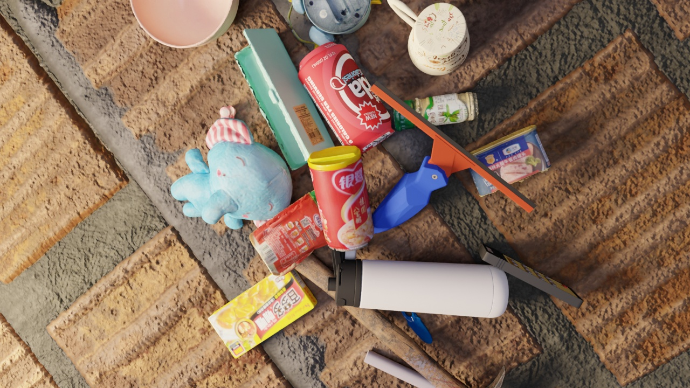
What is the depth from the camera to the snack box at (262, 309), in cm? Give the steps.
Edge pixels: (220, 338), (304, 282)
Actual size across the view: about 15.0 cm
Apparent size = sqrt((304 - 220)^2 + (338 - 282)^2) = 101 px
Focal length: about 490 px
Distance from the camera = focal length * actual size / apparent size = 490 * 15.0 / 101 = 72.8 cm
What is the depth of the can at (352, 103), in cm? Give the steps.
Edge pixels: (313, 49), (376, 145)
Actual size across the view: about 15.2 cm
Apparent size = sqrt((376 - 313)^2 + (145 - 49)^2) = 115 px
Distance from the camera = focal length * actual size / apparent size = 490 * 15.2 / 115 = 64.8 cm
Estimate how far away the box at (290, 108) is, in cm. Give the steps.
Edge pixels: (246, 28), (311, 154)
Actual size across the view: about 18.9 cm
Apparent size = sqrt((311 - 246)^2 + (154 - 28)^2) = 142 px
Distance from the camera = focal length * actual size / apparent size = 490 * 18.9 / 142 = 65.2 cm
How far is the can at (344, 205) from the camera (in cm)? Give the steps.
Edge pixels: (331, 147), (354, 250)
Actual size across the view: about 13.5 cm
Apparent size = sqrt((354 - 331)^2 + (250 - 147)^2) = 106 px
Distance from the camera = focal length * actual size / apparent size = 490 * 13.5 / 106 = 62.4 cm
